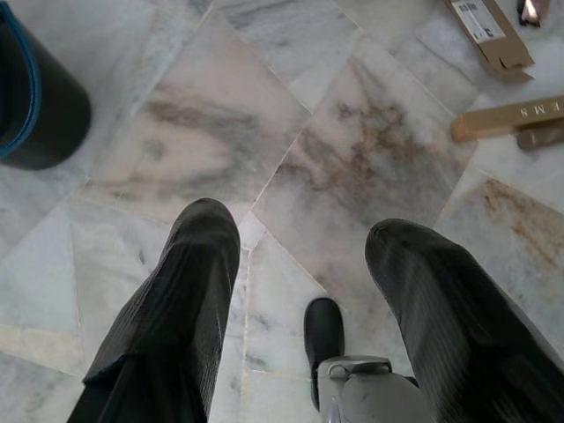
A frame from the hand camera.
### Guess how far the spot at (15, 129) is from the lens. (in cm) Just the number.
61.8

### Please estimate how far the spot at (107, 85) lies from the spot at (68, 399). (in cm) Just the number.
67.5

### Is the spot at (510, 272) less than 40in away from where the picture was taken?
yes

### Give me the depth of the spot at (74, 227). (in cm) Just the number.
75.4

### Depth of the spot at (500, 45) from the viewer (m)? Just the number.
0.737

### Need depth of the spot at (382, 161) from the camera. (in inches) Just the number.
29.1

